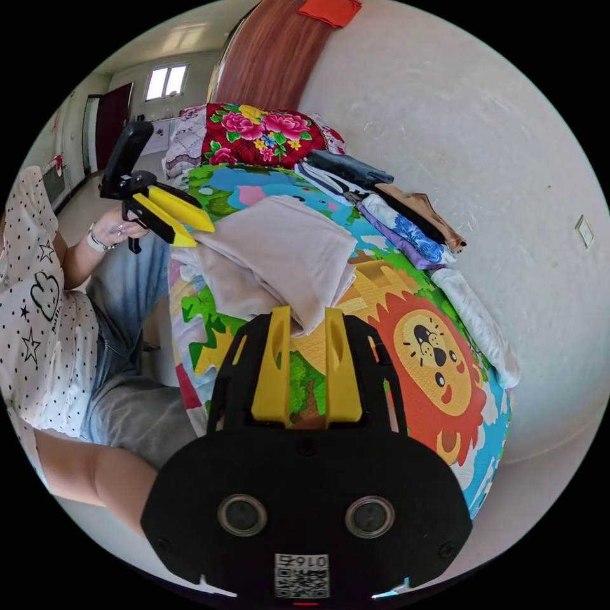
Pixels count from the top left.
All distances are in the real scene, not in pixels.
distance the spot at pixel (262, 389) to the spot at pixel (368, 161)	1300 millimeters
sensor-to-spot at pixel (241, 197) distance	478 millimeters
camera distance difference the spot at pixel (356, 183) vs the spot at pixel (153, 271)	202 millimeters
